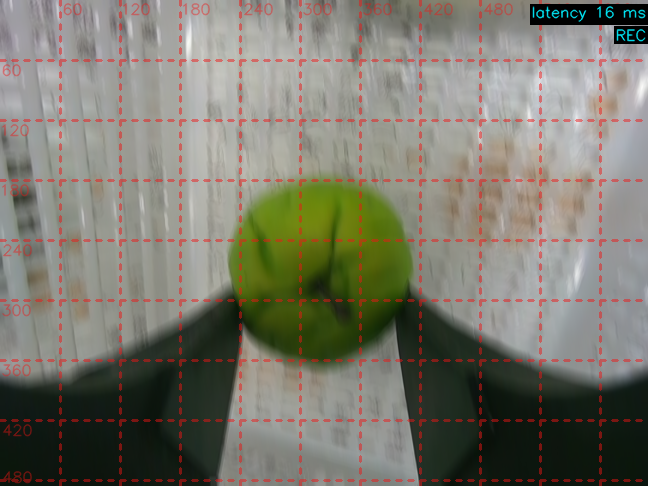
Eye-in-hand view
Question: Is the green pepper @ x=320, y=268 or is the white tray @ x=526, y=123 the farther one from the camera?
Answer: the white tray

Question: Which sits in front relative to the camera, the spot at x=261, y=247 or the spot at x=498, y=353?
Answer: the spot at x=498, y=353

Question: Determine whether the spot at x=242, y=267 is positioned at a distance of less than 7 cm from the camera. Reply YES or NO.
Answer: NO

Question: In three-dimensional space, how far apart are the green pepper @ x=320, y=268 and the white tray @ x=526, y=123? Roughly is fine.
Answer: 10 cm

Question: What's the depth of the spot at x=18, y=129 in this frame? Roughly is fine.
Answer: 13 cm

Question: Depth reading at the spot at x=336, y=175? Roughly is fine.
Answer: 18 cm

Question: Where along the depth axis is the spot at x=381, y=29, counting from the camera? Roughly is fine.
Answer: 16 cm

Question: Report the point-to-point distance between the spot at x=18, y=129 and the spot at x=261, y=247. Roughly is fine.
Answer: 9 cm

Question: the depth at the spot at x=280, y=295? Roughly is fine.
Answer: 12 cm

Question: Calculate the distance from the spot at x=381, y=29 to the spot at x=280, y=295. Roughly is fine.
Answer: 11 cm

